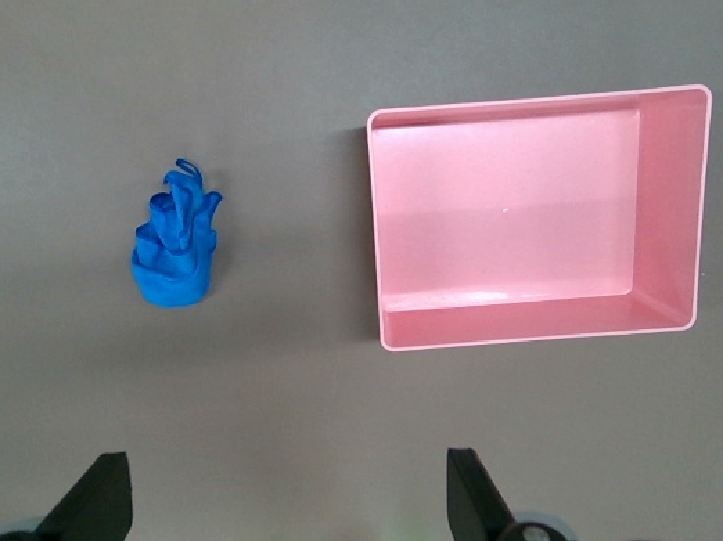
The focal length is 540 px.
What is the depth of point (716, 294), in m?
0.635
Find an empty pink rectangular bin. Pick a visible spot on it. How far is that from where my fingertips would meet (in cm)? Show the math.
Where the fingertips would meet: pixel (289, 460), depth: about 16.4 cm
Empty pink rectangular bin: pixel (536, 325), depth: about 57.8 cm
Forward = object depth - fingertip depth = 57.8 - 16.4 = 41.4 cm
Right of the fingertips: about 24.0 cm
Down from the fingertips: about 0.6 cm
Straight-line distance = sqrt(forward^2 + right^2 + down^2) = sqrt(41.4^2 + 24.0^2 + 0.6^2) = 47.9 cm
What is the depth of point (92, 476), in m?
0.131
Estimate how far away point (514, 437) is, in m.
0.681
